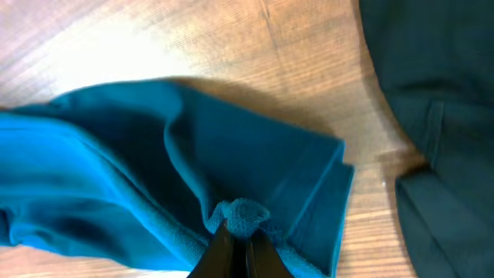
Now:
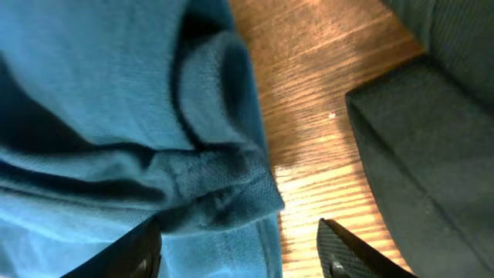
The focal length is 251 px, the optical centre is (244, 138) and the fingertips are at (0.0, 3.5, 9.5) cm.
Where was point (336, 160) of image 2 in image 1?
[381, 206]
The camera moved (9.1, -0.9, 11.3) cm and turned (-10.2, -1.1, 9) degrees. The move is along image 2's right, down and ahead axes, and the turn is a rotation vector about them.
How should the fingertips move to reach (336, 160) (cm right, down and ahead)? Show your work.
Match in image 1: (381, 206)
Lens distortion: small
With the camera's turn undone = (381, 206) rotated by (10.2, 1.1, -9) degrees = (389, 138)
Disparity in x = 389 − 336 = 53 px
Pixels from centre = 389 − 244 = 145 px
Depth = (focal length × move right − pixels from centre × move ahead) / disparity = (251 × 9.1 − 145 × 11.3) / 53 = (2284.1 − 1638.5) / 53 = 645.6 / 53 = 12.2 cm
Right of the camera = (x − centre x) × depth / focal length = (336 − 244) × 12.2 / 251 = 4.5 cm
Down from the camera = (y − centre y) × depth / focal length = (160 − 138) × 12.2 / 251 = 1.1 cm
From the fingertips = (right, down, depth) − fingertips = (4.5, 1.1, 12.2) − (0.0, 3.5, 9.5) = (4.5, -2.4, 2.7) cm
Would the fingertips close on that exact spot? no
